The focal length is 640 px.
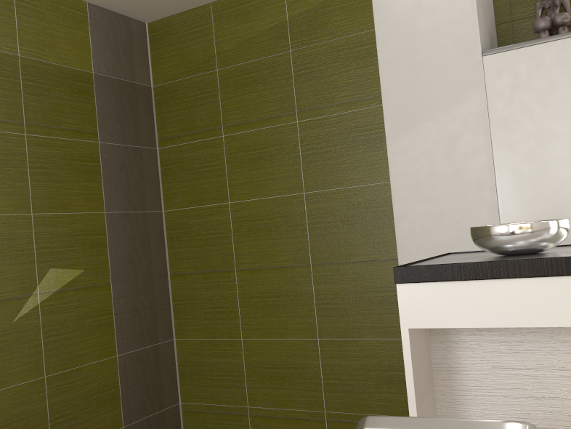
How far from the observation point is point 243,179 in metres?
3.91

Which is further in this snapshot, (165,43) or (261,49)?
(165,43)

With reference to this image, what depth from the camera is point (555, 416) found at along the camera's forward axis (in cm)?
203

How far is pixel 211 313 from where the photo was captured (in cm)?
405

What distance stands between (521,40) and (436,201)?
1055 millimetres

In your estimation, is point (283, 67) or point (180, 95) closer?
point (283, 67)

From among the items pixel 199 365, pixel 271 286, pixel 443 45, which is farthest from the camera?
pixel 199 365

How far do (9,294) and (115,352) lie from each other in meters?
0.80

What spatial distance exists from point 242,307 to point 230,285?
0.16 m

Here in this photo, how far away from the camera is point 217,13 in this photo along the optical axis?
398 centimetres

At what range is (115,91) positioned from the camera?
394cm

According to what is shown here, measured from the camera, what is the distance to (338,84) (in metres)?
3.60

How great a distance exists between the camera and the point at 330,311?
3.65m

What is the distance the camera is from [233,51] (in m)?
3.93

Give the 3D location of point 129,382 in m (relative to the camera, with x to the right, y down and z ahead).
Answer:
(-0.92, 1.00, 3.79)

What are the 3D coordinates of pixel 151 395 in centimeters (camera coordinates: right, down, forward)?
(-83, 111, 394)

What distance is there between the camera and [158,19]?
421 cm

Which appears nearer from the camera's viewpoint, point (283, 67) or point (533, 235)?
point (533, 235)

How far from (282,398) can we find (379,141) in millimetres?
1599

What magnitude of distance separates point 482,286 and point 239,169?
2.23m

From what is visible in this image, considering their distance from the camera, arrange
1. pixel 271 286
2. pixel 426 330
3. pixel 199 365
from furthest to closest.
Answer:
pixel 199 365 > pixel 271 286 > pixel 426 330

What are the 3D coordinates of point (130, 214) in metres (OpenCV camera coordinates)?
(-0.95, 0.00, 3.94)

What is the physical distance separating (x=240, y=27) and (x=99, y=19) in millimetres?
857
